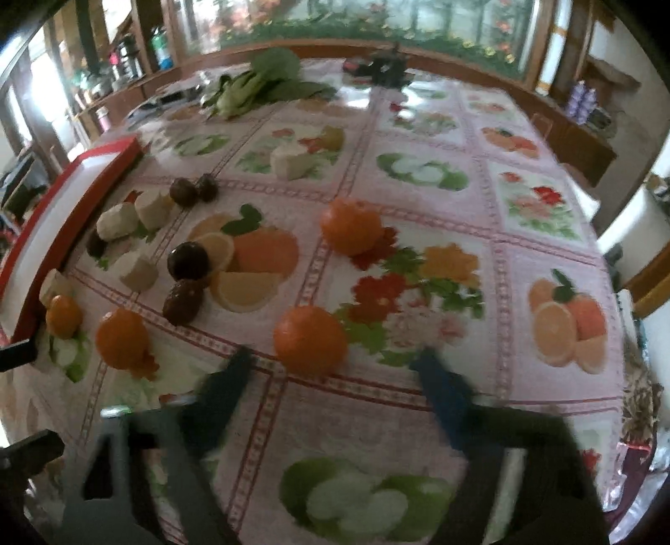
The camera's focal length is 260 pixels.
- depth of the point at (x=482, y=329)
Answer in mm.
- 129 millimetres
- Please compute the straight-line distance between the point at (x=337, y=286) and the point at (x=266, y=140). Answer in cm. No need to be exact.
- 18 centimetres
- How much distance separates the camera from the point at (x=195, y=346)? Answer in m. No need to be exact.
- 0.13 metres
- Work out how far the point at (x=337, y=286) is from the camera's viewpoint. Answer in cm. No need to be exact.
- 15 centimetres
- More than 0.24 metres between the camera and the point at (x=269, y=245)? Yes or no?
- no
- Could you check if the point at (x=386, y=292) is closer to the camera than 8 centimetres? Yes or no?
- no
